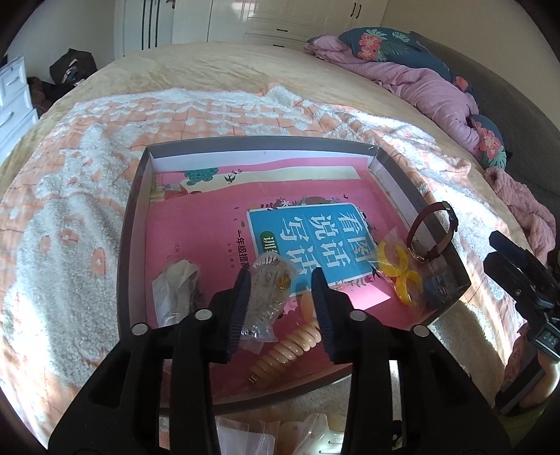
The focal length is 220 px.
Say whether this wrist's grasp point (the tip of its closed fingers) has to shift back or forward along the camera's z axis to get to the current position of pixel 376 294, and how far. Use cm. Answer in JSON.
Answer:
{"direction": "forward", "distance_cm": 4.2}

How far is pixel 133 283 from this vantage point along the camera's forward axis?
0.12 meters

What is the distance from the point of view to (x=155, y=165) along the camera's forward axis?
7.73 inches

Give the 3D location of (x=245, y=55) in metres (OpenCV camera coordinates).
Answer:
(-0.152, -0.749, 0.739)

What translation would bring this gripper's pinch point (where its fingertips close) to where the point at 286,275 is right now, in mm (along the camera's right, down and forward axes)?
(5, 1, 15)

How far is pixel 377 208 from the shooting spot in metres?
0.24

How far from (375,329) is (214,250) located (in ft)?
0.44

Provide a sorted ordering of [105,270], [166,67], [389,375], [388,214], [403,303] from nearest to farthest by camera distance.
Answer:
[389,375], [105,270], [403,303], [388,214], [166,67]

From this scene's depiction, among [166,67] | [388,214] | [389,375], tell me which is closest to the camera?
[389,375]

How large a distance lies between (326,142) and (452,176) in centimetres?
35.3

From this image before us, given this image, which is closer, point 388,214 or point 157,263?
point 157,263

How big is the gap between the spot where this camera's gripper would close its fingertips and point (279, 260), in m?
0.02

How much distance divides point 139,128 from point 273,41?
2.40 meters

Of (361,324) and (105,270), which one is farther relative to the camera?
(105,270)

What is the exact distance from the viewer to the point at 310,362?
12.9 centimetres

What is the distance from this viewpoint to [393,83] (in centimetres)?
87.8

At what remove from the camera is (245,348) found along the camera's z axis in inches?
4.77

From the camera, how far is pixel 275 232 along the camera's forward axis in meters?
0.19

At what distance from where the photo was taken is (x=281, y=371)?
112 millimetres

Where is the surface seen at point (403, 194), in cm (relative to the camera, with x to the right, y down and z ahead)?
(16.2, -3.8, 24.8)

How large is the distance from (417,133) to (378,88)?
0.60 m

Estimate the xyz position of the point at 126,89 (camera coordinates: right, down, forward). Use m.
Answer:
(-0.389, -0.341, 0.364)

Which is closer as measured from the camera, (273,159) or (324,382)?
(324,382)

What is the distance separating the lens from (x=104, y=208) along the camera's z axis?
16.1 cm

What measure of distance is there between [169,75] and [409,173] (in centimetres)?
63.2

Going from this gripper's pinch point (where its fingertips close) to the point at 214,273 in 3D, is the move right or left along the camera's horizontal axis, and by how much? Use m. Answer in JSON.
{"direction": "left", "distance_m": 0.049}

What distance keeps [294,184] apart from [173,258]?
146 millimetres
